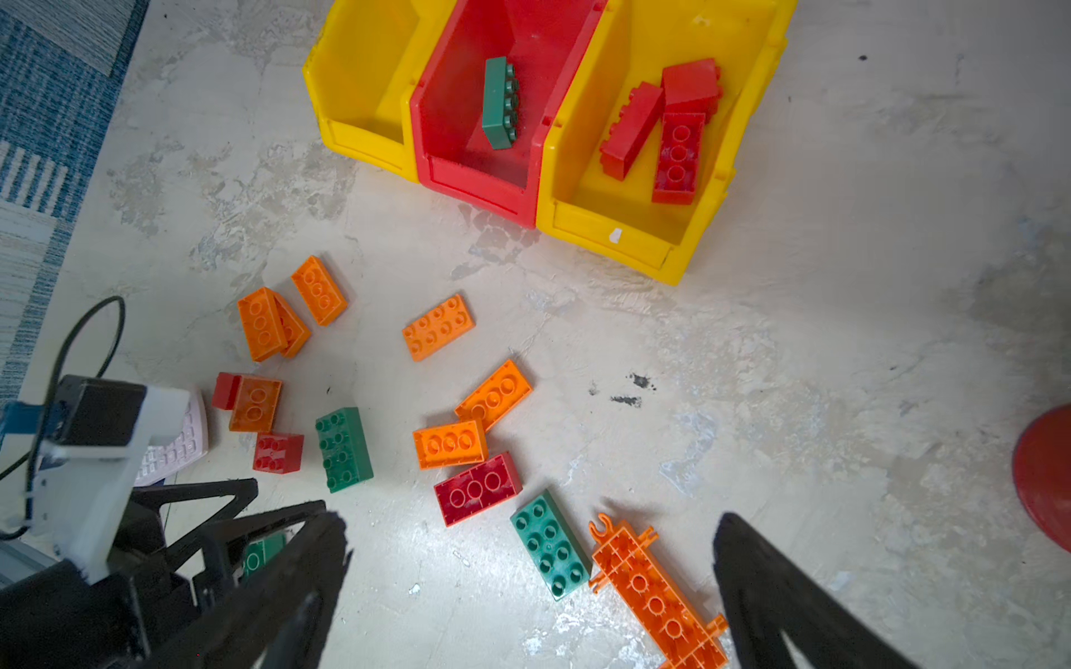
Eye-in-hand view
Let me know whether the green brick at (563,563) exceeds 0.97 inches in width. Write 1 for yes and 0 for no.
1
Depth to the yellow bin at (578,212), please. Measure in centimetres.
28.6 centimetres
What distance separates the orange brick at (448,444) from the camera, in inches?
12.6 inches
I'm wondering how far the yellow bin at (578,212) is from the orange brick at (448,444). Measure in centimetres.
20.6 centimetres
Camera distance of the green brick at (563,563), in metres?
0.277 metres
